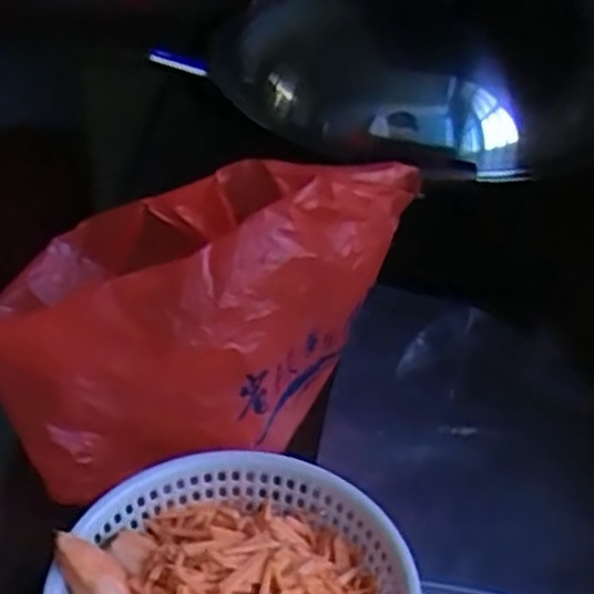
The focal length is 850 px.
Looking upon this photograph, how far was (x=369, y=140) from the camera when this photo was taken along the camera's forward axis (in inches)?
30.99

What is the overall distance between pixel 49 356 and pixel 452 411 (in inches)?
13.67

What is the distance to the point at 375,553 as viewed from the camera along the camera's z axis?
1.789 feet

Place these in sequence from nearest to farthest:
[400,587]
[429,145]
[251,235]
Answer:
[400,587] < [251,235] < [429,145]

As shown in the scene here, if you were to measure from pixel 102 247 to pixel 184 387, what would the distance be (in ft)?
0.488

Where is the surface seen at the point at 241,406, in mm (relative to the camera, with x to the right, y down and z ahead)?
(-40, 79, 612)

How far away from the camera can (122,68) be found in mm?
1637

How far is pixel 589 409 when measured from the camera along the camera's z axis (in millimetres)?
744

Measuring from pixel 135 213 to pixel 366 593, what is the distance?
0.316 meters

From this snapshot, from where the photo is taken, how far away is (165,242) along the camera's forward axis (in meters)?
0.648

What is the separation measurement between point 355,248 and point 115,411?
20.7 centimetres

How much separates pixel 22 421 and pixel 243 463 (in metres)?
0.166

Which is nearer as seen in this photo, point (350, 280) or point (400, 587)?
point (400, 587)

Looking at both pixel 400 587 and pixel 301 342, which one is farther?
pixel 301 342

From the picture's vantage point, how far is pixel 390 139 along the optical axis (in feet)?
2.592

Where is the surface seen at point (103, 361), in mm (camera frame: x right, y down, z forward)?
(-134, 45, 594)

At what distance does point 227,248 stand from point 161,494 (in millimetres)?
175

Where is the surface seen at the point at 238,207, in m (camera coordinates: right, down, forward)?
(-0.043, -0.066, 0.638)

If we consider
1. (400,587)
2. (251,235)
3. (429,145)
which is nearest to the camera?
(400,587)

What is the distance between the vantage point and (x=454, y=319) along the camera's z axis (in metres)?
0.826

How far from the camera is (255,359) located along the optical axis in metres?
0.606

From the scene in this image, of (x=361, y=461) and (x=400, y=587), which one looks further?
(x=361, y=461)

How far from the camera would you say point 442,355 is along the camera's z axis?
0.808 meters
